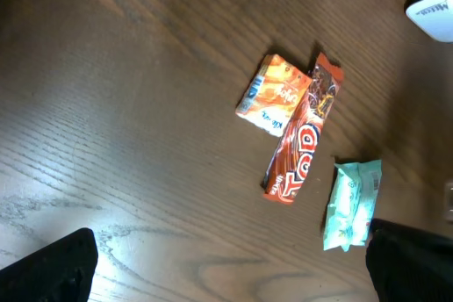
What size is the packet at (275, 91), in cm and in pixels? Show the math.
Actual span ≈ 7.1 cm
Edges: (256, 126), (290, 65)
Span in the image = sqrt((290 - 256)^2 + (126 - 65)^2) = 70 px
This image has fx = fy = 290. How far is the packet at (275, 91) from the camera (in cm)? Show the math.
Depth = focal length * actual span / span in the image = 290 * 7.1 / 70 = 29.4 cm
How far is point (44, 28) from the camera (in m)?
0.25
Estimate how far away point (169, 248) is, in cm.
33.4
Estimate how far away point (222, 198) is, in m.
0.34
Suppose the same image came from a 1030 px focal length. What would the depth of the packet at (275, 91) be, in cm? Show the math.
Depth = focal length * actual span / span in the image = 1030 * 7.1 / 70 = 104.5 cm
